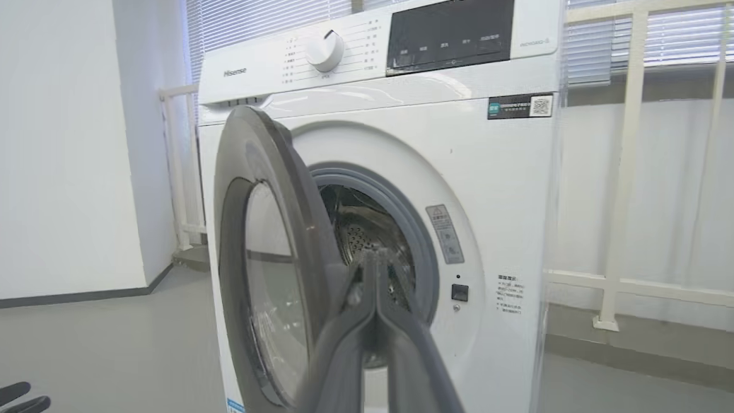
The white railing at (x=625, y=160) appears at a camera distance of 0.914 metres.
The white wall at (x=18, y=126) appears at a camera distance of 1.286 metres.
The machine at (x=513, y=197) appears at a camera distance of 0.378 metres.
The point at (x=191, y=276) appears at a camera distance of 1.689 metres.
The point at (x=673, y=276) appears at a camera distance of 0.917 metres.
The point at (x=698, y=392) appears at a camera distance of 0.851 metres.
